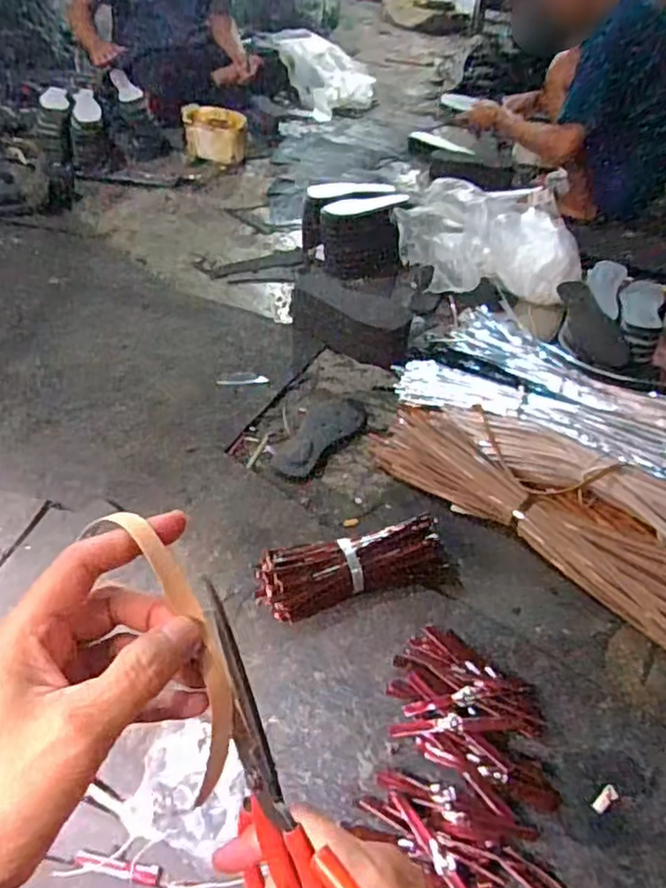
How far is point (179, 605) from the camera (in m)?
0.278
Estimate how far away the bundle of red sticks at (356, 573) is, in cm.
87.6
